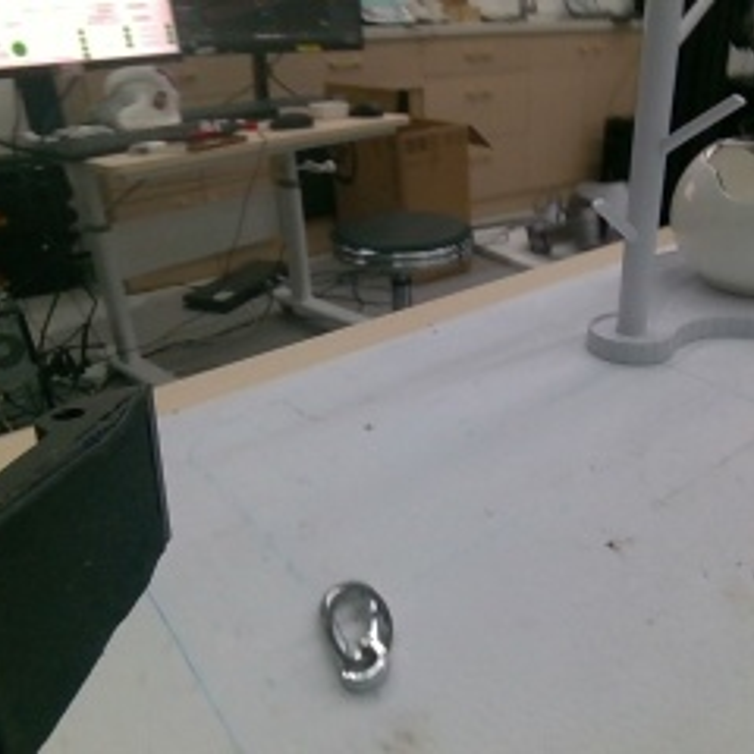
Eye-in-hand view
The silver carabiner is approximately 24 millimeters in width.
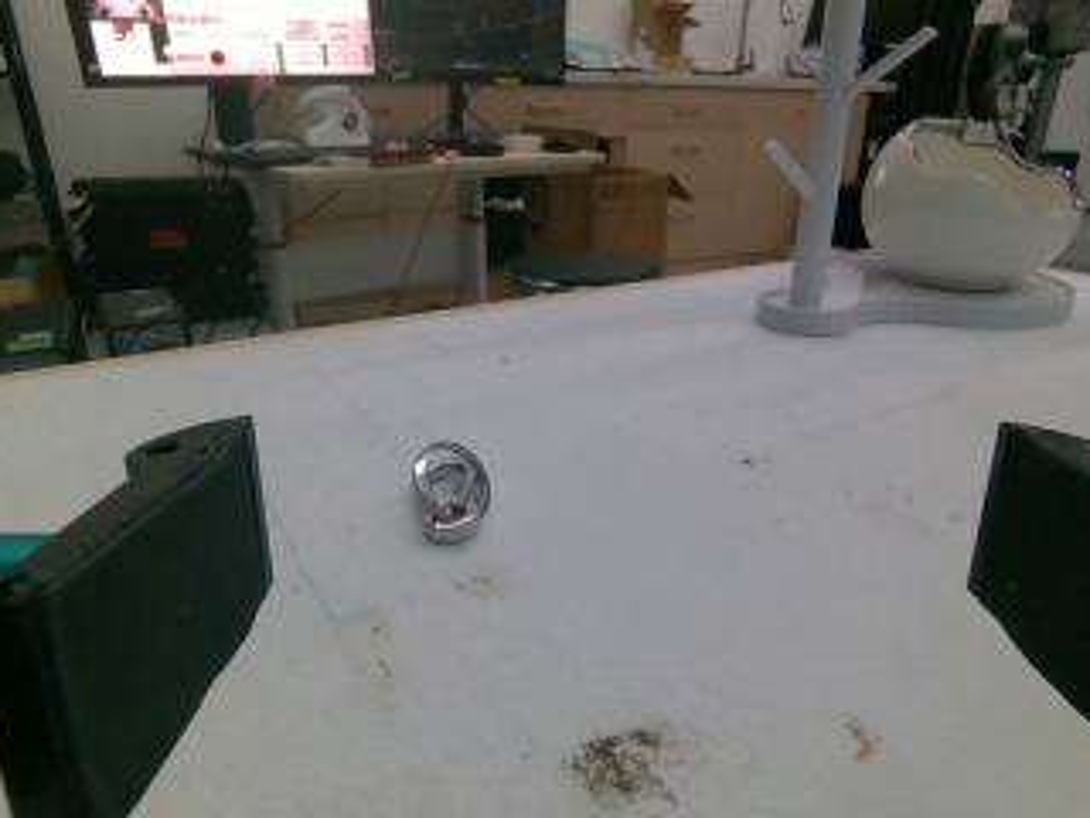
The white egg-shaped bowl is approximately 130 millimeters in width.
